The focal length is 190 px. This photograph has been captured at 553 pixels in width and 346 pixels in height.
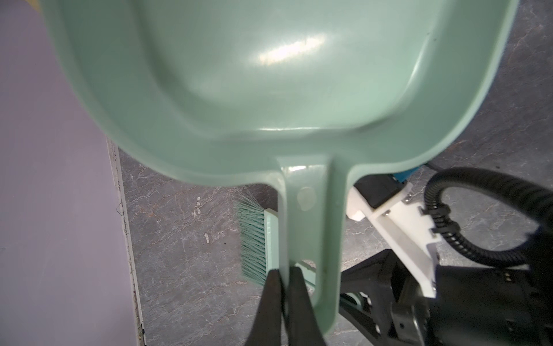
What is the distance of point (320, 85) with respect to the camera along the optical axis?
0.087 meters

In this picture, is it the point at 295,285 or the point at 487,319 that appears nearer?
the point at 295,285

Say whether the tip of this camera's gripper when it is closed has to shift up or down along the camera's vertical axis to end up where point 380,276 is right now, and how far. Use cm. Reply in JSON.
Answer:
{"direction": "down", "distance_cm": 2.6}

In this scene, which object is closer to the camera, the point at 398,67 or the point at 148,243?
the point at 398,67

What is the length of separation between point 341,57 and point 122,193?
0.480 m

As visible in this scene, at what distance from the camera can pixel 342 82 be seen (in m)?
0.089

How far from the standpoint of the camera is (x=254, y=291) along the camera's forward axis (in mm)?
338

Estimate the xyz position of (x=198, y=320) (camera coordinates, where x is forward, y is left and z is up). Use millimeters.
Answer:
(359, 151, -258)

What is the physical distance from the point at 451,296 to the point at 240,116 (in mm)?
166

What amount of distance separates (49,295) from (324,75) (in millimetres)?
519

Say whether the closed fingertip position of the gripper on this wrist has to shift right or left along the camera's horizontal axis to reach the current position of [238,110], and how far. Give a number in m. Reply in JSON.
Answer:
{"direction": "left", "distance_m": 0.017}

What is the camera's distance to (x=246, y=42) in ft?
0.240

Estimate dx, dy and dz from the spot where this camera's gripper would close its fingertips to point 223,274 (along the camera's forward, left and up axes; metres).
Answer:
(0.256, 0.101, -0.123)

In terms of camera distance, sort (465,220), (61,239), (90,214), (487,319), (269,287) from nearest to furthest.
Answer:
1. (269,287)
2. (487,319)
3. (465,220)
4. (61,239)
5. (90,214)

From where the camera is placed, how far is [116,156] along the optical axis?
1.318 ft

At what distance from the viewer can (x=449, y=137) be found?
0.252 feet

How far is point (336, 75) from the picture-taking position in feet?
0.285

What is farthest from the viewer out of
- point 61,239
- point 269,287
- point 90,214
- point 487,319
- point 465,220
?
point 90,214

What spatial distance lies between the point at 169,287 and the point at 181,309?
0.148 ft

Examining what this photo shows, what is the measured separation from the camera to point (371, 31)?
0.082 metres

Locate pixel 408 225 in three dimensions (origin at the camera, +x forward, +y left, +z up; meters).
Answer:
(0.146, -0.096, -0.039)

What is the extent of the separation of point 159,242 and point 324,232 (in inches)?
15.68

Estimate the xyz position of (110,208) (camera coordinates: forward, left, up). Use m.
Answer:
(0.423, 0.369, -0.077)

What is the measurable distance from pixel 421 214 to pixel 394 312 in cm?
6.5

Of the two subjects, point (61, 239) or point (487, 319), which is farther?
point (61, 239)

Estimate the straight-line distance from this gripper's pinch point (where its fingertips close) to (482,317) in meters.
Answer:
0.123

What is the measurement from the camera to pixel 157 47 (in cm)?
6.7
